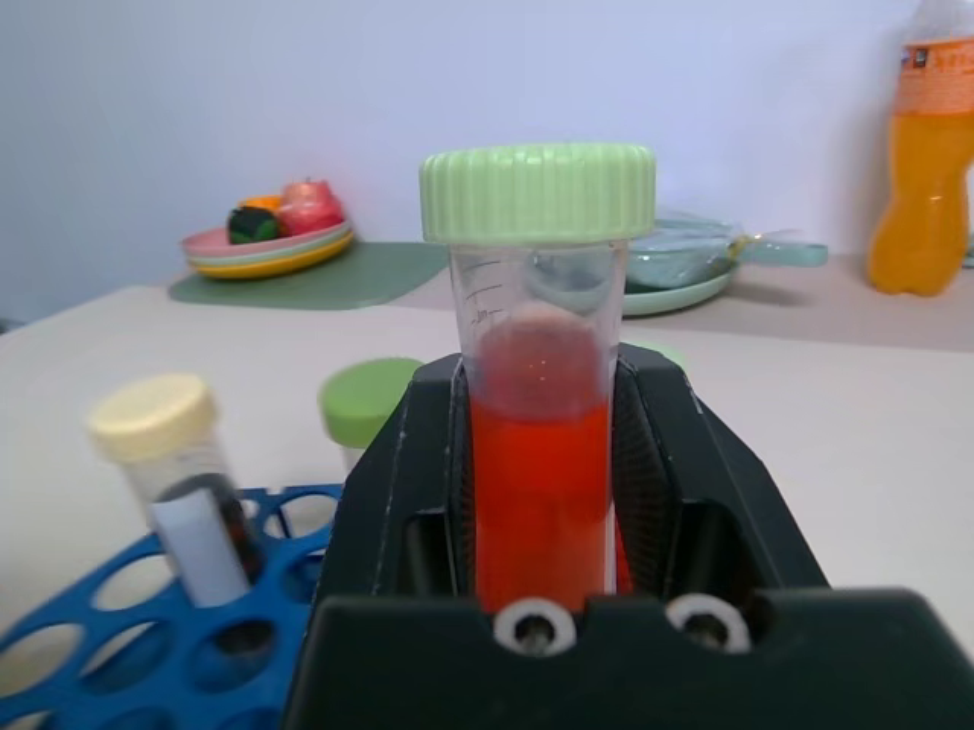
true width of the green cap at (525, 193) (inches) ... 0.4
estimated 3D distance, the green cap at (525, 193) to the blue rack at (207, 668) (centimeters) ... 18.0
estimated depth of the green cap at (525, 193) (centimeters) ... 7.1
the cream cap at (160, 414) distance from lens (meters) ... 0.169
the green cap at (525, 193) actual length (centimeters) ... 3.0
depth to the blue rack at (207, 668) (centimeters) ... 18.1
